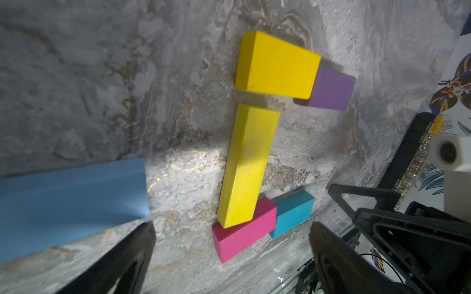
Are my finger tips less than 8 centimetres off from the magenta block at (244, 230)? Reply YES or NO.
YES
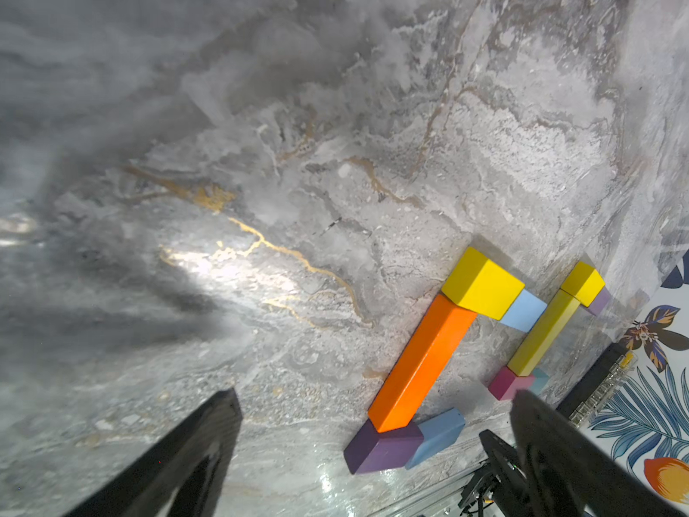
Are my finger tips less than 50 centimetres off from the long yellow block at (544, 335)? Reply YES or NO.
YES
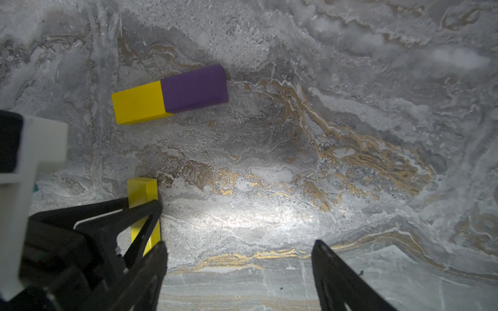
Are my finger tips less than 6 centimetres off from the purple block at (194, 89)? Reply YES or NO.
NO
